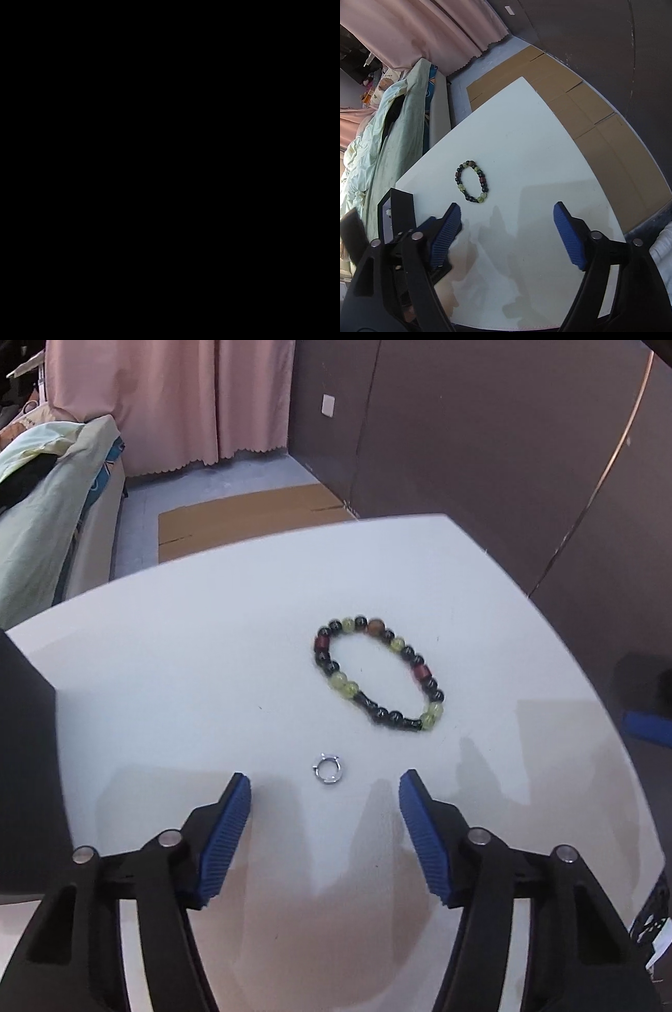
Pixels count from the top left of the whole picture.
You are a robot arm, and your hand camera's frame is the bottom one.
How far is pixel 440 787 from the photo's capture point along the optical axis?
137mm

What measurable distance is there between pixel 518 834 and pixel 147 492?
167.1 centimetres

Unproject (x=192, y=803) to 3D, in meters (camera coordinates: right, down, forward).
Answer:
(-0.062, 0.054, 0.119)

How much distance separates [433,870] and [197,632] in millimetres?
161

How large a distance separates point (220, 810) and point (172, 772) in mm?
54

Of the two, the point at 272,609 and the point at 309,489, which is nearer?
the point at 272,609

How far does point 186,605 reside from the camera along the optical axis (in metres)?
0.176

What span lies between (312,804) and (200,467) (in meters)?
1.735

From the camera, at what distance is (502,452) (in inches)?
18.18

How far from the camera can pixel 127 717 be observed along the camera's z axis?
13.4cm

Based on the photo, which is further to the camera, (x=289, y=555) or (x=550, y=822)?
(x=289, y=555)

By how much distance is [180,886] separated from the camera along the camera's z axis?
0.185 ft

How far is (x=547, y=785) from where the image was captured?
14.1 cm

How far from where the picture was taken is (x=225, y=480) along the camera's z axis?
3.831 ft

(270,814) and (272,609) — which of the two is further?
(272,609)

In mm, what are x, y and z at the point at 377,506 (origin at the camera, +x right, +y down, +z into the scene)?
(139, -554, 932)

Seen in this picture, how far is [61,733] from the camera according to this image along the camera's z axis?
0.121 m

